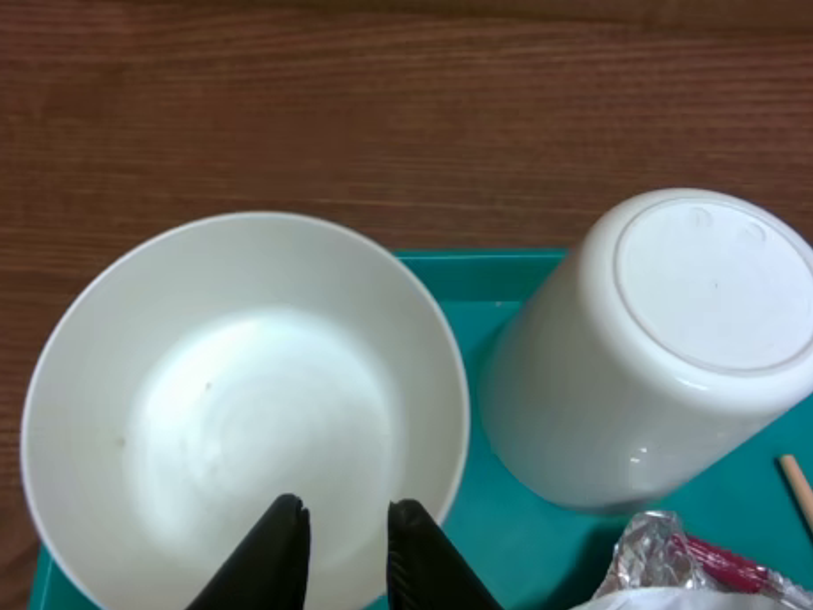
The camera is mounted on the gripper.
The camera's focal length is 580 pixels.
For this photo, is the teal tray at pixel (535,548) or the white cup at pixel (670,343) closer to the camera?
I'd say the white cup.

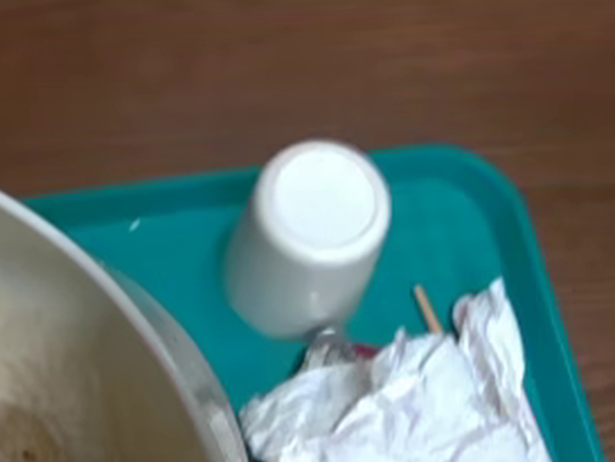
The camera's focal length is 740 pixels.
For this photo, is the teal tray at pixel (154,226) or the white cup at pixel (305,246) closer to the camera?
I'd say the white cup.

